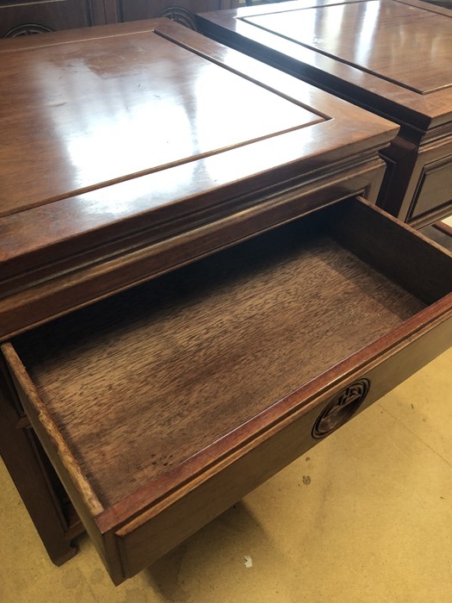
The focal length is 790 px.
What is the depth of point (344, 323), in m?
0.892
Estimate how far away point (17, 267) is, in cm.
69.4
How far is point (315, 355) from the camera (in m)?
0.858
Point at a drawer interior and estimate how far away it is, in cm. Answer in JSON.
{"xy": [223, 341], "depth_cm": 86.8}
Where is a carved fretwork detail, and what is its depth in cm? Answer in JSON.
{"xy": [27, 30], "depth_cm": 103.5}
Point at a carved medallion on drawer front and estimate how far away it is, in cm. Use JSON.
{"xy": [341, 408], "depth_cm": 78.4}
